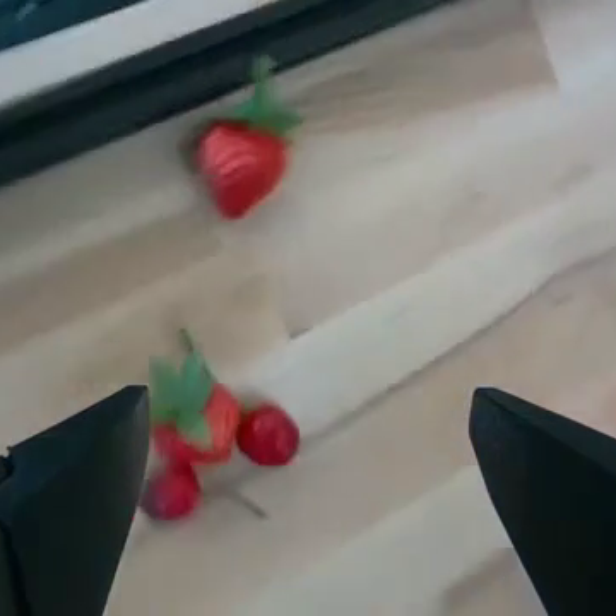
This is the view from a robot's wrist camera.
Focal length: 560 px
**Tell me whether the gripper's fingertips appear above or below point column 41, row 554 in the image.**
Above

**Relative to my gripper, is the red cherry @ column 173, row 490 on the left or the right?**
Left

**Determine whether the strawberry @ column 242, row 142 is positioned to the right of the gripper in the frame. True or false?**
False

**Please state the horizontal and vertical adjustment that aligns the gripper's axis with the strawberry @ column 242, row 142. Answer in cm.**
Left 1.9 centimetres, up 4.4 centimetres

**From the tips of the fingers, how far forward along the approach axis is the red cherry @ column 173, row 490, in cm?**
8.2 centimetres

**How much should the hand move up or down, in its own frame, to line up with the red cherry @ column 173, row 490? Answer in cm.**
Down 8.3 centimetres

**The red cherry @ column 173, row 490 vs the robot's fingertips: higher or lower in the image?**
Lower

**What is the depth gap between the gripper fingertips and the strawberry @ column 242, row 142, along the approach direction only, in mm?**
123 millimetres

